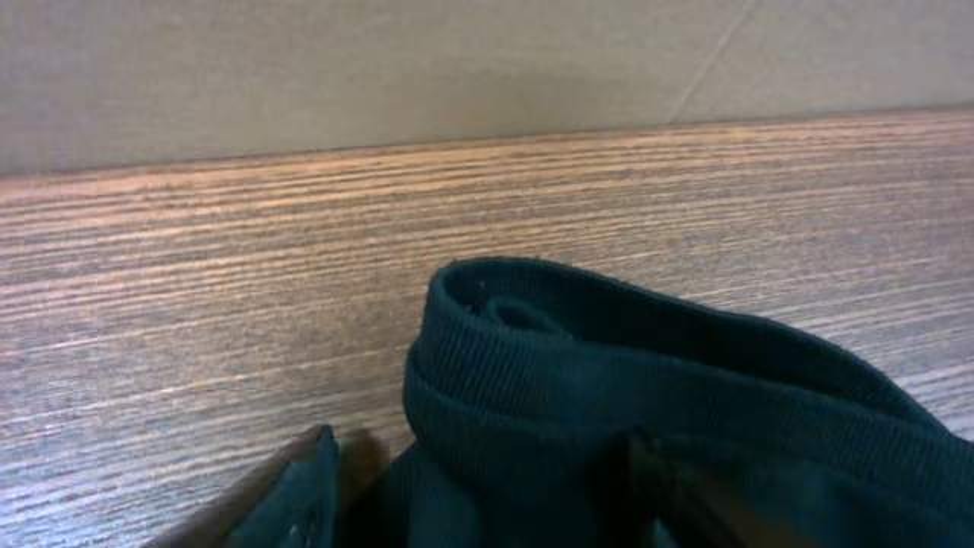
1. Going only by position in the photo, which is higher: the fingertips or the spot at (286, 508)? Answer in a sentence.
The fingertips are higher in the photo.
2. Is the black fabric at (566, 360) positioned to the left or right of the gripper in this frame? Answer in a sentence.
To reach the black fabric at (566, 360), the hand has to go right.
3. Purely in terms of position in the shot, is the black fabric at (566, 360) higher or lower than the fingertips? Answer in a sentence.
The black fabric at (566, 360) is higher in the shot.
